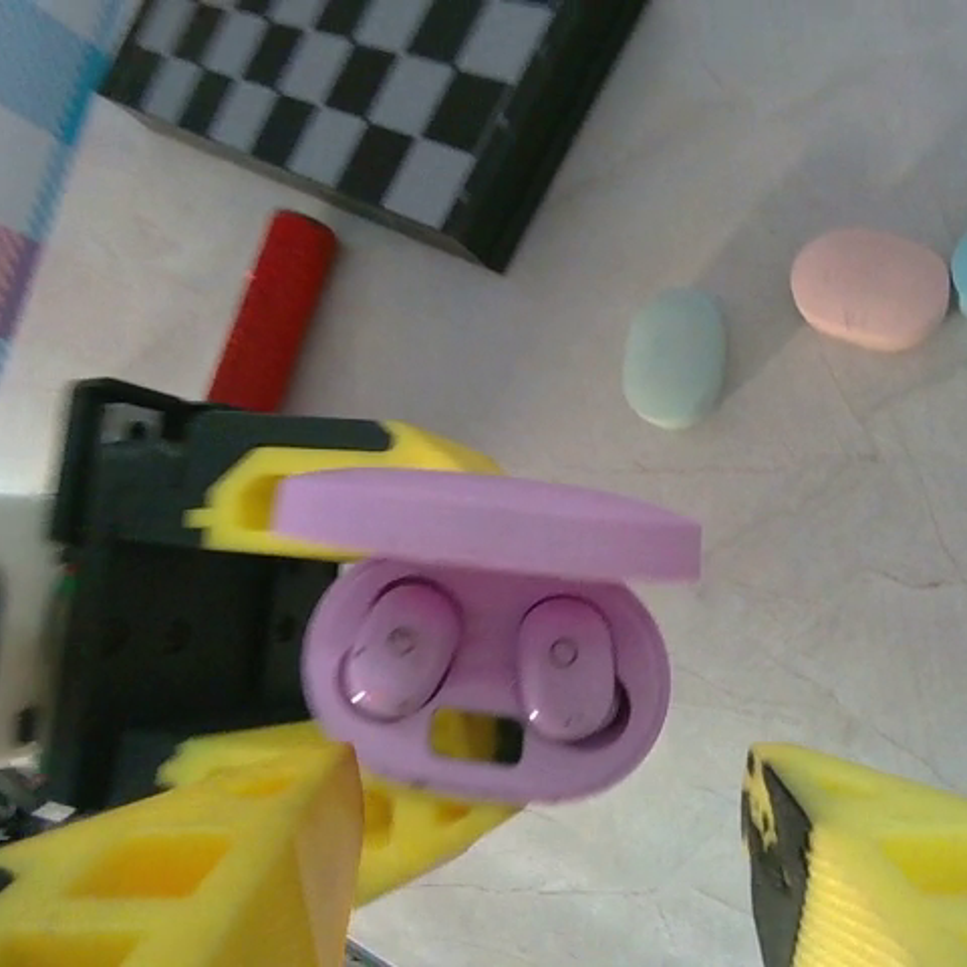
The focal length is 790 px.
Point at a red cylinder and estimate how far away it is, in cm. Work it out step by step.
Location: (272, 309)
Opposite edges: (238, 300), (310, 327)
Size in pixels = √((310 − 238)² + (327 − 300)²) = 77 px
Physical size ≈ 4.1 cm
Depth = focal length × physical size ÷ size in pixels = 790 × 4.1 ÷ 77 = 42.1 cm
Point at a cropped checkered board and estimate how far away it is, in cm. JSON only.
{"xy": [367, 101], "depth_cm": 42.3}
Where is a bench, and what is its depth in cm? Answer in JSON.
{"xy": [951, 563], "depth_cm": 29.6}
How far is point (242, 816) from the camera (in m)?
0.07
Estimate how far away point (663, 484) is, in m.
0.35
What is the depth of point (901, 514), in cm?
30.7
